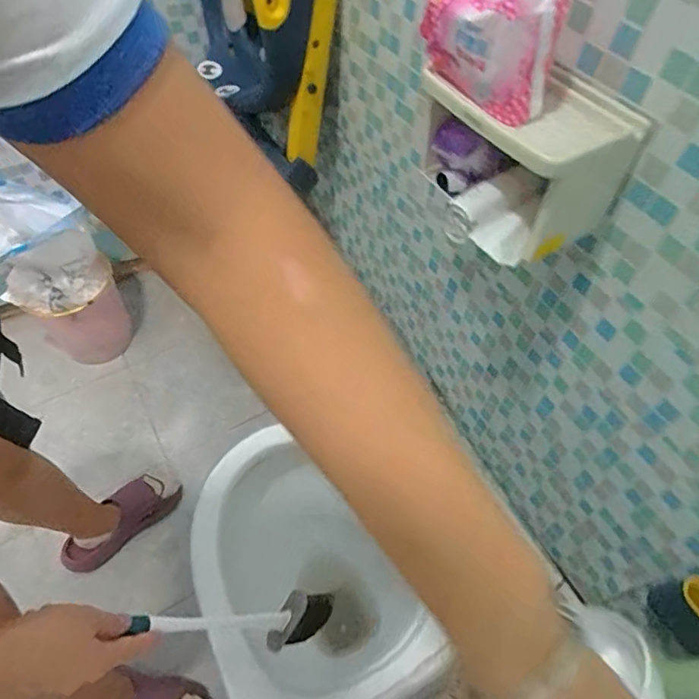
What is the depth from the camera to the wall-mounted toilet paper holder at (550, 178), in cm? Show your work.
Opposite edges: (428, 133), (650, 133)
True size across the line of sight ≈ 25.2 cm
Apparent size = 650 - 428 = 222 px
Focal length ≈ 510 px
Depth = focal length × true size / apparent size = 510 × 25.2 / 222 = 57.9 cm
